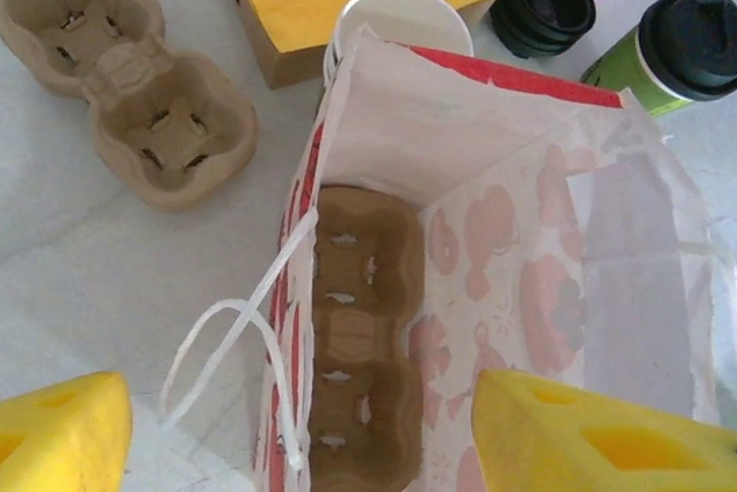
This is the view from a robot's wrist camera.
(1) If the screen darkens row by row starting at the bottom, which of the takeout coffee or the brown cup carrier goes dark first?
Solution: the brown cup carrier
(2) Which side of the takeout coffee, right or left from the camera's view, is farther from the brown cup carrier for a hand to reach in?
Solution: right
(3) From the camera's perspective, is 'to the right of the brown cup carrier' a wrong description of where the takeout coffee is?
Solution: no
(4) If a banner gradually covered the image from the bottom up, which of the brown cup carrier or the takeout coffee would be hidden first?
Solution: the brown cup carrier
